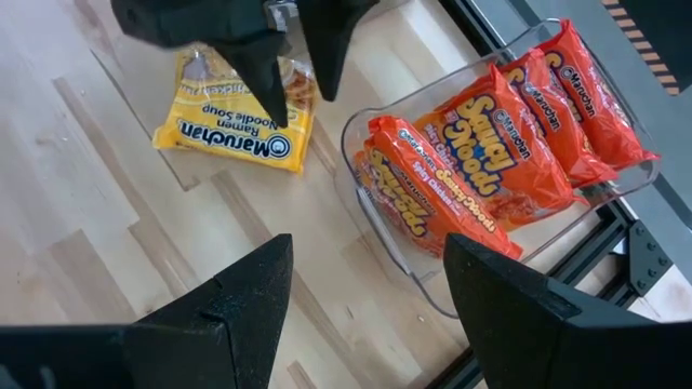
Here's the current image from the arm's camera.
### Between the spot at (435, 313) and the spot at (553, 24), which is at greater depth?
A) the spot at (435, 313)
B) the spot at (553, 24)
A)

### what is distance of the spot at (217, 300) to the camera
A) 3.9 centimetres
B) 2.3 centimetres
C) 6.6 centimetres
C)

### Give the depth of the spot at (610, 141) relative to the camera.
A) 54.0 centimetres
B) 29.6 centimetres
B)

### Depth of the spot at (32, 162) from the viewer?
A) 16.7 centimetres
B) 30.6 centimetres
B)

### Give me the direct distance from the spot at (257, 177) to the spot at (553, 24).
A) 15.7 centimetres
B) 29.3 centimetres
B)

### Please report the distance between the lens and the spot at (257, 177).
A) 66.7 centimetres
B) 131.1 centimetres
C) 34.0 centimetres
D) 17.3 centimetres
C)

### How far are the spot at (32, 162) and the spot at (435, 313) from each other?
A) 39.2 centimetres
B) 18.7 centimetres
A)

